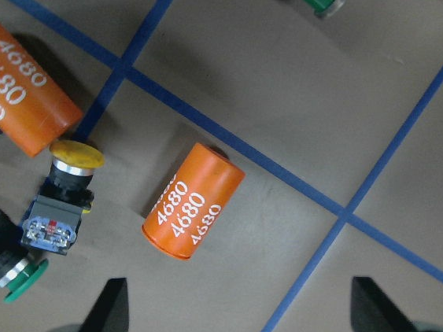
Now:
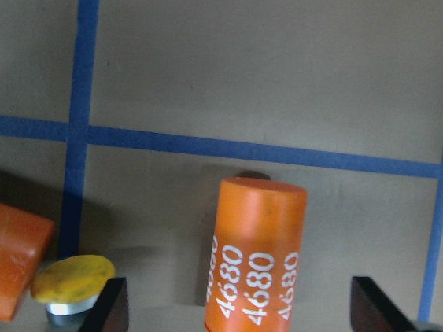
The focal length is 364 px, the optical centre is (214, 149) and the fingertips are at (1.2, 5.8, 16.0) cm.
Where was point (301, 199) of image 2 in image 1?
[239, 176]
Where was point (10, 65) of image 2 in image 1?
[103, 5]
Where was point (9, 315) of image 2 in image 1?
[34, 153]
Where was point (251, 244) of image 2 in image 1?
[196, 187]
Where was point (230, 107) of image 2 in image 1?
[225, 100]
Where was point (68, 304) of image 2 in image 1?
[68, 166]
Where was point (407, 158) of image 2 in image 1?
[324, 193]
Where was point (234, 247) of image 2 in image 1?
[184, 184]
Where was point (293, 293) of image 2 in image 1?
[206, 230]
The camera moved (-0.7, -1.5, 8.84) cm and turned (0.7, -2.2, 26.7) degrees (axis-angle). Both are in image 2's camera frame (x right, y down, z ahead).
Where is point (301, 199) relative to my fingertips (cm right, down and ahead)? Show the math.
Match in image 1: (239, 176)
Lens distortion: small
With the camera's turn undone = (239, 176) rotated by (-0.7, 2.2, -26.7) degrees = (263, 163)
Shift in x = 263 - 301 = -38 px
Pixels from centre = 263 - 214 = 49 px
Depth = (focal length * move right - pixels from centre * move ahead) / shift = (364 * (-0.7) - 49 * 8.84) / (-38) = (-254.8 - 433.16) / (-38) = -687.96 / (-38) = 18.1 cm
Right of the camera = (x - centre x) * depth / focal length = (301 - 214) * 18.1 / 364 = 4.3 cm
Down from the camera = (y - centre y) * depth / focal length = (199 - 149) * 18.1 / 364 = 2.5 cm
Offset = (right, down, depth) - fingertips = (4.3, 2.5, 18.1) - (1.2, 5.8, 16.0) = (3.1, -3.3, 2.1) cm
Is that point where the fingertips would close? no
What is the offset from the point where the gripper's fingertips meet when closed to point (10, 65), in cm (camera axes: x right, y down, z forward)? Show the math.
Match in image 1: (103, 5)
Lens distortion: small
With the camera's turn undone = (103, 5) rotated by (-0.7, 2.2, -26.7) degrees = (67, 73)
Shift in x = 67 - 10 = 57 px
Pixels from centre = 67 - 214 = -147 px
Depth = (focal length * move right - pixels from centre * move ahead) / shift = (364 * (-0.7) - (-147) * 8.84) / 57 = (-254.8 - (-1299.48)) / 57 = 1044.68 / 57 = 18.3 cm
Right of the camera = (x - centre x) * depth / focal length = (10 - 214) * 18.3 / 364 = -10.3 cm
Down from the camera = (y - centre y) * depth / focal length = (65 - 149) * 18.3 / 364 = -4.2 cm
Offset = (right, down, depth) - fingertips = (-10.3, -4.2, 18.3) - (1.2, 5.8, 16.0) = (-11.5, -10.0, 2.3) cm
Is that point where the fingertips would close? no
